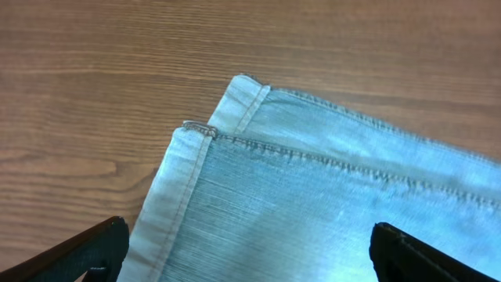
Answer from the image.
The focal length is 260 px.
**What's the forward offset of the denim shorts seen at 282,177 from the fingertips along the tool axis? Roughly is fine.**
Still 13 centimetres.

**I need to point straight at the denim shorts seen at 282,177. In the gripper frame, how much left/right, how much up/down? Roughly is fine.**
It's 3 centimetres right and 6 centimetres down in the gripper's frame.

